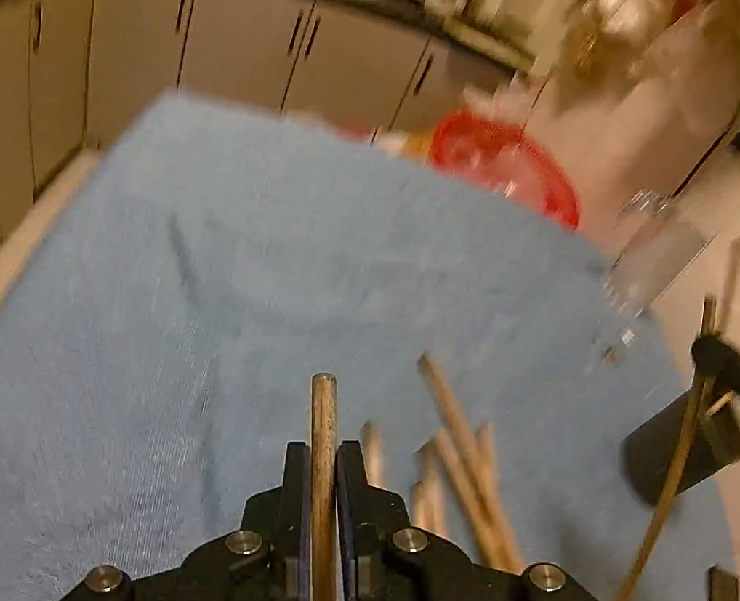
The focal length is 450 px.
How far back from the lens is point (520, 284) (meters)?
0.430
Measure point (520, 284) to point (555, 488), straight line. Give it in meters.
0.212
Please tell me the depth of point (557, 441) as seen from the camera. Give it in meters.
0.309
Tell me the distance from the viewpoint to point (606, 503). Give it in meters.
0.288
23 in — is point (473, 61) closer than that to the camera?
No
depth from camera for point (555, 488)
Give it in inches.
10.9
